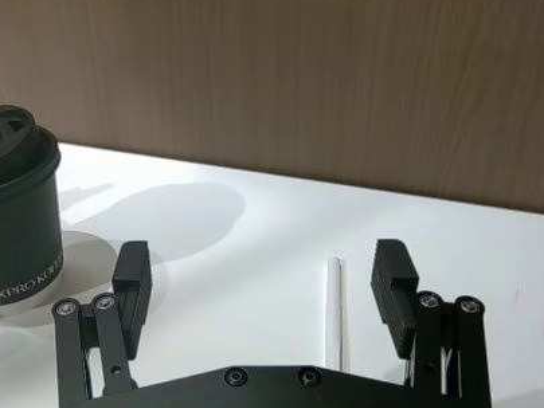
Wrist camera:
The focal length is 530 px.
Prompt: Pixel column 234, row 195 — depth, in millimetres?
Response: roughly 428 mm

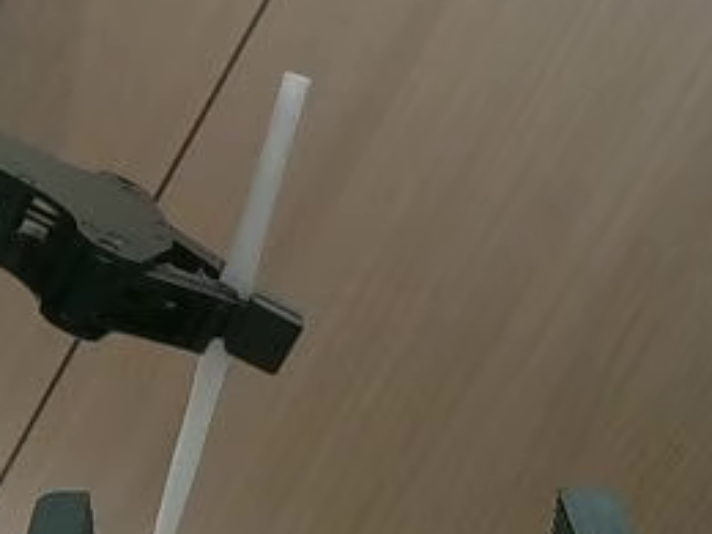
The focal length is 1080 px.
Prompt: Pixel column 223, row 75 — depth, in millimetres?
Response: roughly 782 mm

